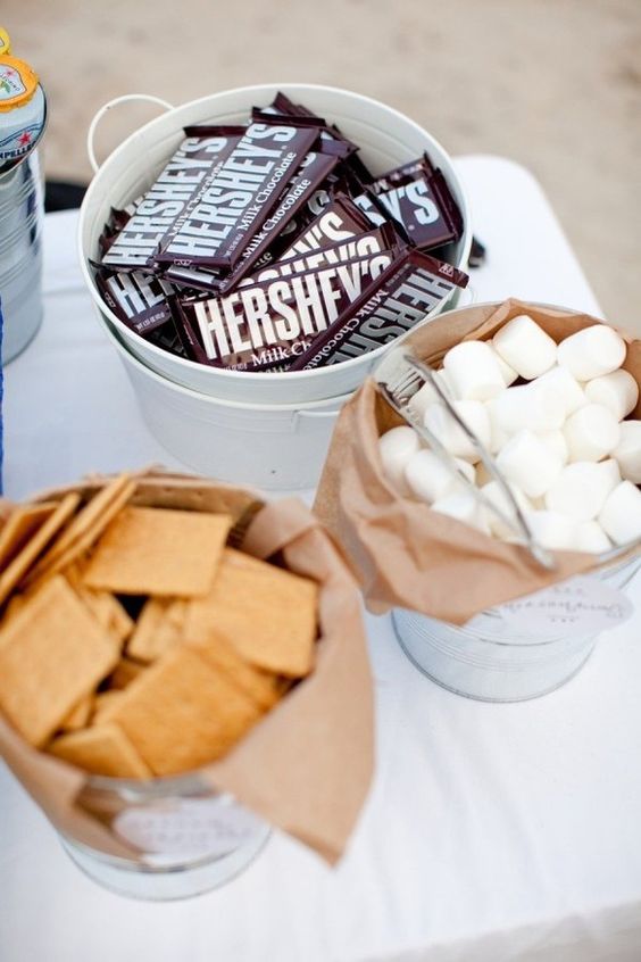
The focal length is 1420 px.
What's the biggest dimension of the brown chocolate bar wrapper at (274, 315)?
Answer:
About 14.1 cm.
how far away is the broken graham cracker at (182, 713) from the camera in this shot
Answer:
About 69.1 cm.
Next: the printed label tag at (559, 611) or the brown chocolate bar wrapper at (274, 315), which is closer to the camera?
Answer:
The printed label tag.
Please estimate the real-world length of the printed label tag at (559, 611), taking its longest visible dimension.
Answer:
About 8.9 cm.
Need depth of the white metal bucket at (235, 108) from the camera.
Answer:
About 105.8 cm.
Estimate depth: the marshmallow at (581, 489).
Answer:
About 80.9 cm.
